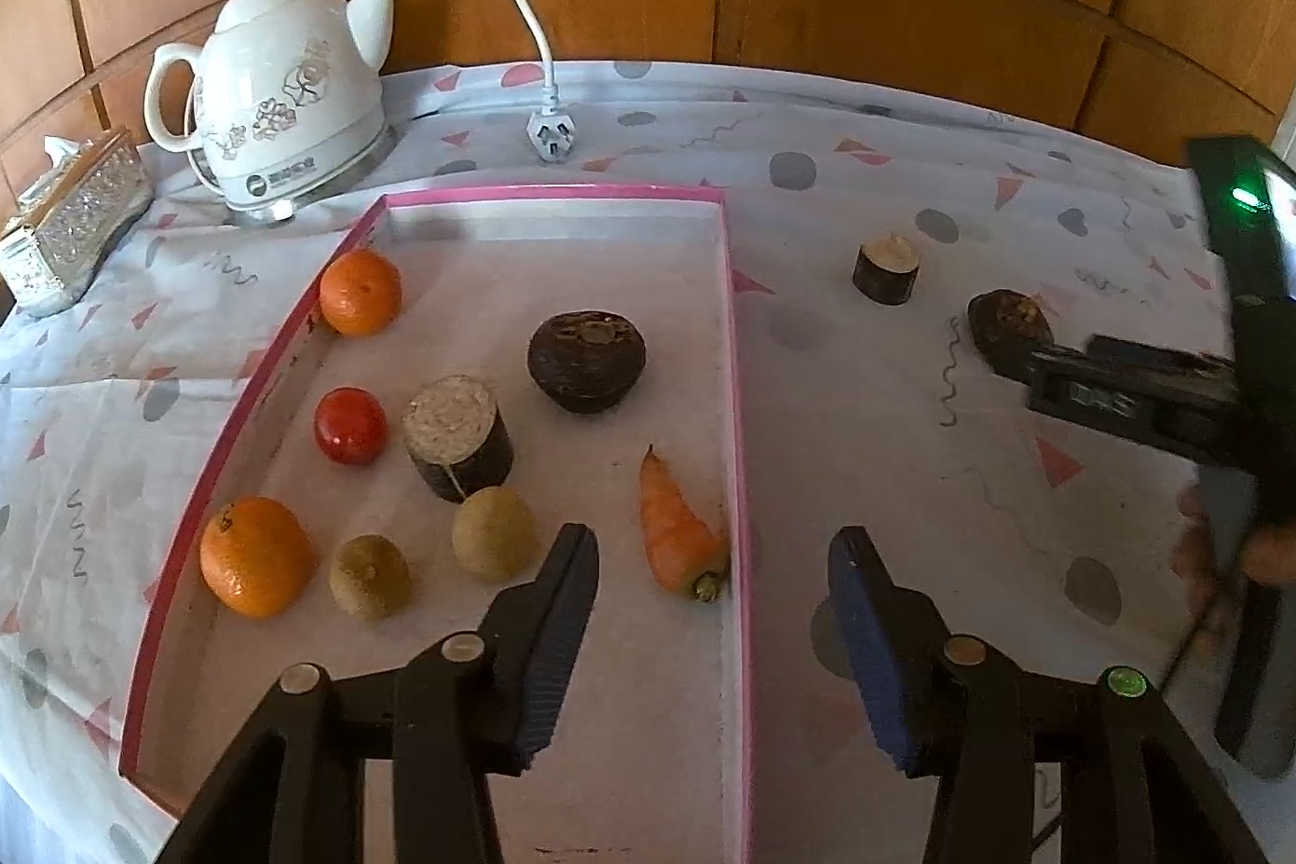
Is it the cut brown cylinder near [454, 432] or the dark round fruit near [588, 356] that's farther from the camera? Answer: Given the cut brown cylinder near [454, 432] and the dark round fruit near [588, 356], the farther one from the lens is the dark round fruit.
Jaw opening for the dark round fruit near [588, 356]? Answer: From the image, the width of the dark round fruit near [588, 356] is estimated at 40 millimeters.
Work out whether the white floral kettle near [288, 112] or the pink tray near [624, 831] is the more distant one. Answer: Between the pink tray near [624, 831] and the white floral kettle near [288, 112], the one that lies farther from the camera is the white floral kettle.
